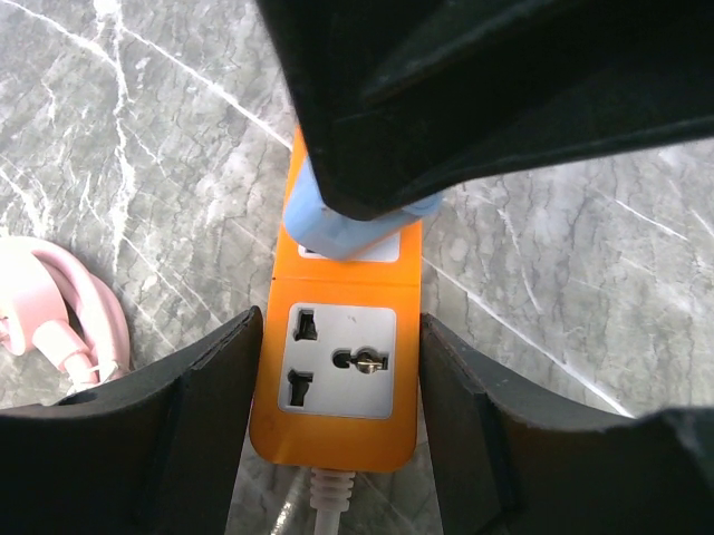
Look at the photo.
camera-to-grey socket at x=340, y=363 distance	13.4 cm
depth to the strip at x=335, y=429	12.5 cm
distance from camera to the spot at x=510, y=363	16.1 cm
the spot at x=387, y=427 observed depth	12.5 cm
